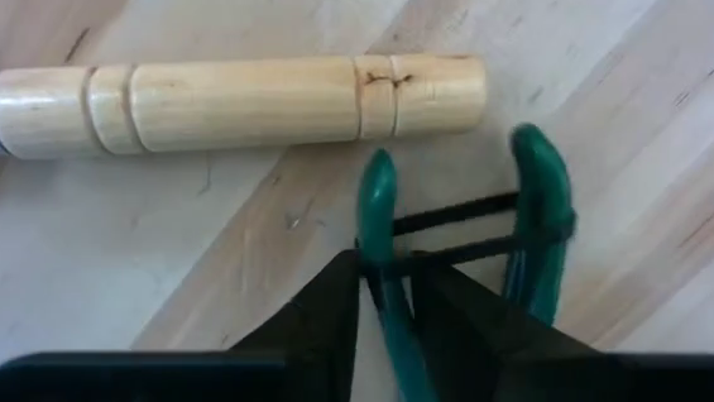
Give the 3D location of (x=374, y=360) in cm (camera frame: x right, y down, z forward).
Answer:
(0.5, 4.5, 11.6)

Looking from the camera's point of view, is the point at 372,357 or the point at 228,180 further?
the point at 372,357

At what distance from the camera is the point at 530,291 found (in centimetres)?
10.7

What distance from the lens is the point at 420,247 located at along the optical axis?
106mm

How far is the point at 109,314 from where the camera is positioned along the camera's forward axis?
3.86 inches

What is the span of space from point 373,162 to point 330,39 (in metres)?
0.028

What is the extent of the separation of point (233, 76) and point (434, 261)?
60mm

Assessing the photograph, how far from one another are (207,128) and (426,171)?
0.051m

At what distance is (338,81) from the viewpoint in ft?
0.247

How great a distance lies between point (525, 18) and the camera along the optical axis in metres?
0.091

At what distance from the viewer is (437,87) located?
7.8 centimetres

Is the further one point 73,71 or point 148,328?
point 148,328

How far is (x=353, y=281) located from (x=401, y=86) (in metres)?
0.041

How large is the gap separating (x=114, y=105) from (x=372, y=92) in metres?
0.047

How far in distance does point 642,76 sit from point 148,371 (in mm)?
118

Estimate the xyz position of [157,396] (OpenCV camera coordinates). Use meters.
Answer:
(-0.018, 0.017, 0.036)

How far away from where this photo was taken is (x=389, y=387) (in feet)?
0.396

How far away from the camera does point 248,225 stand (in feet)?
0.316

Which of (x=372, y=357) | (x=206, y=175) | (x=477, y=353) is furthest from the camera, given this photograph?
(x=372, y=357)

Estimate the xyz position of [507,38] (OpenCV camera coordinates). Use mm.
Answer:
(34, -36, 91)

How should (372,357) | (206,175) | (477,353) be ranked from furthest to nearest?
1. (372,357)
2. (206,175)
3. (477,353)

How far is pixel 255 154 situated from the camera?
3.57 inches
